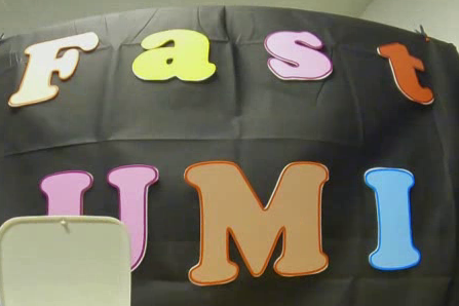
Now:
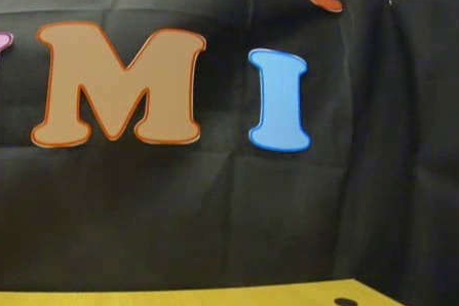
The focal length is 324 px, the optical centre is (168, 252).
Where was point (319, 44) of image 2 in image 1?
[420, 146]
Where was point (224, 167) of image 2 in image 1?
[348, 290]
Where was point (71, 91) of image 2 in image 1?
[220, 234]
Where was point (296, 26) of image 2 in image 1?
[398, 131]
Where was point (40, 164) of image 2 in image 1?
[193, 295]
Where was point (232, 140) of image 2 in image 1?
[355, 264]
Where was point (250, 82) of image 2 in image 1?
[367, 205]
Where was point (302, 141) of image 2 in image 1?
[414, 257]
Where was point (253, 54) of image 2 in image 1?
[367, 176]
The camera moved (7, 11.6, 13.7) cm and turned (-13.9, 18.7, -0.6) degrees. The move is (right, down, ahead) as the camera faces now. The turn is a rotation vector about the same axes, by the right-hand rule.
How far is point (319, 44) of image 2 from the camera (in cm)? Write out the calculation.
In image 1: (420, 146)
Lens distortion: too large to triangulate
Estimated depth ≈ 54.1 cm
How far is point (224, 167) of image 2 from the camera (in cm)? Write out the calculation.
In image 1: (348, 290)
Lens distortion: too large to triangulate
Estimated depth ≈ 61.2 cm
